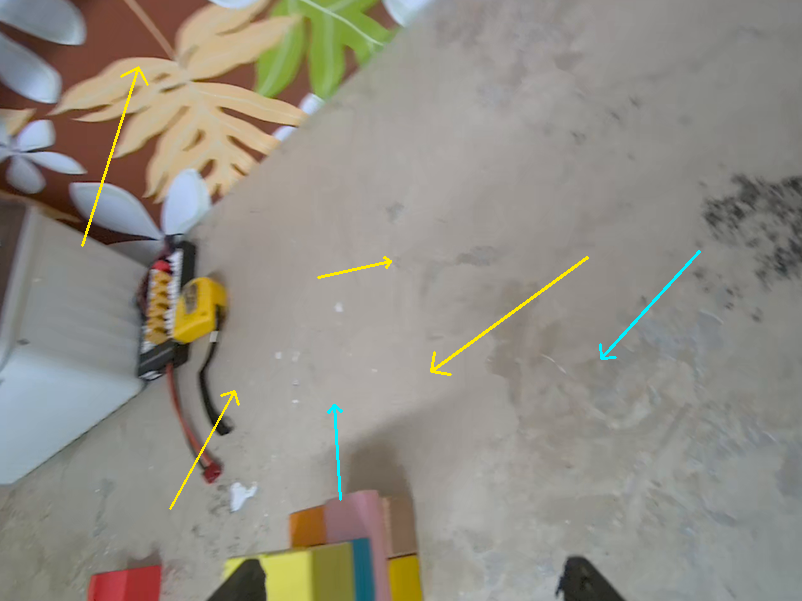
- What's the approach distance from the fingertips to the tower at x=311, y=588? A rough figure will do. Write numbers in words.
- Six centimetres
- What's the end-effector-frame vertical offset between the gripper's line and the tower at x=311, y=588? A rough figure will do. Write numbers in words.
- Eight centimetres down
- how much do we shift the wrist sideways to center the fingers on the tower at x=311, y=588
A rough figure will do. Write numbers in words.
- Four centimetres to the left
